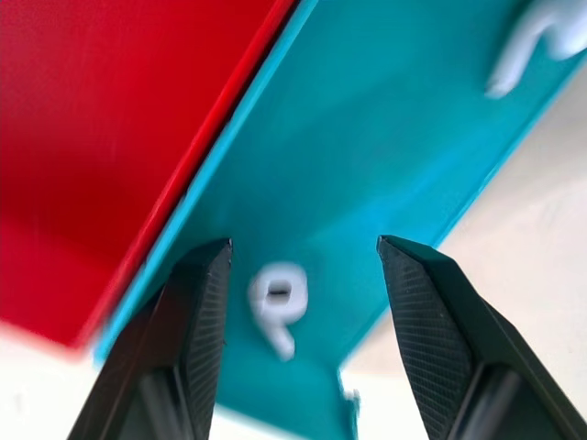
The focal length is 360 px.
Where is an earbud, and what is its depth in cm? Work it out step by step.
Location: (278, 291)
Endpoints: (253, 311), (304, 311)
Span in pixels = 304 - 253 = 51 px
Physical span ≈ 1.6 cm
Depth = focal length × physical span / span in pixels = 360 × 1.6 / 51 = 11.3 cm
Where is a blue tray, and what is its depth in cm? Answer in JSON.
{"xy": [321, 133], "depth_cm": 10.3}
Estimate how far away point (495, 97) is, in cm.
11.2
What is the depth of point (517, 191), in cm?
12.3
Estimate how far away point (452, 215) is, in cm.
12.3
